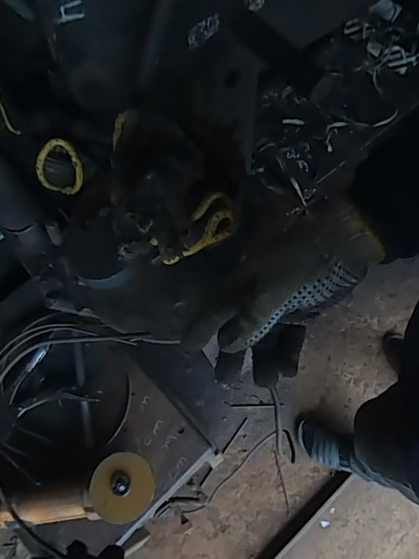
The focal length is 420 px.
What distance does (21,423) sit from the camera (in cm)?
73.3

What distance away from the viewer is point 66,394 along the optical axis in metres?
0.741

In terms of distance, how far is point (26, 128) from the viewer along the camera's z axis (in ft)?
1.792

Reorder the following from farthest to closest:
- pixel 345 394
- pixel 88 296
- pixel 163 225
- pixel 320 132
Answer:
pixel 345 394, pixel 320 132, pixel 88 296, pixel 163 225

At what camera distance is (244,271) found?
326mm

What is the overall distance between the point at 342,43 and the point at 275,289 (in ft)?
3.777

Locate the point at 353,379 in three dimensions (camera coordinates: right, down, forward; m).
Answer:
(0.433, 0.300, 1.239)

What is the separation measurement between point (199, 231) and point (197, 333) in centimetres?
9.3

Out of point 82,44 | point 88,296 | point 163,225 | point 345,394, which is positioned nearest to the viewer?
point 163,225

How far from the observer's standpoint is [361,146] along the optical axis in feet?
3.539

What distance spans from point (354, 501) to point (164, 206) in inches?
43.44

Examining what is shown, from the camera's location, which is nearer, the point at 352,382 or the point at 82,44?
the point at 82,44

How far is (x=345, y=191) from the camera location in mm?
1084

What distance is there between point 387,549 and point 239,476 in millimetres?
439

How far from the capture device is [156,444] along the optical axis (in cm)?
71.1

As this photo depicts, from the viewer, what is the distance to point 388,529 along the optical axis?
1101 mm

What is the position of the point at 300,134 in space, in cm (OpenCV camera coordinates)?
(23.3, -36.7, 108.5)

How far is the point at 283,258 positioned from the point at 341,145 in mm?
894

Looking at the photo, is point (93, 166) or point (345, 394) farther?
point (345, 394)

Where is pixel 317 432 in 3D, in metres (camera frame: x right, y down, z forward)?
(0.303, 0.428, 1.149)

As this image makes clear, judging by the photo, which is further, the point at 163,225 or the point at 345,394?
the point at 345,394

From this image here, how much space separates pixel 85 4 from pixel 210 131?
8.23 inches

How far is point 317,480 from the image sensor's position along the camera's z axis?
44.66 inches
